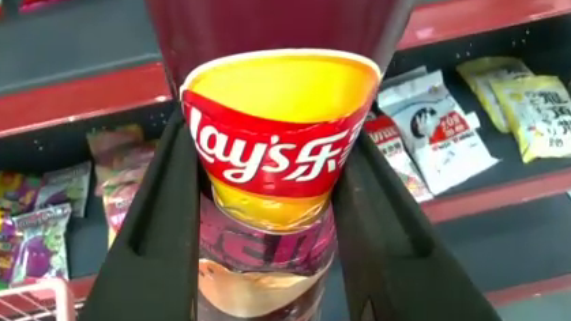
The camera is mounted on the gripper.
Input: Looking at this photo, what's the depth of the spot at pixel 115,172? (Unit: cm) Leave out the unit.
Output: 83.8
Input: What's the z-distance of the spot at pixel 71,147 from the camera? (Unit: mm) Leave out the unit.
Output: 878
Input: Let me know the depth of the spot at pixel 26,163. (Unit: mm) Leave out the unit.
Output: 878
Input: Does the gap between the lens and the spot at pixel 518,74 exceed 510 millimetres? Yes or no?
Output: yes
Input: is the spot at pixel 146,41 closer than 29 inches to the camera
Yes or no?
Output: yes
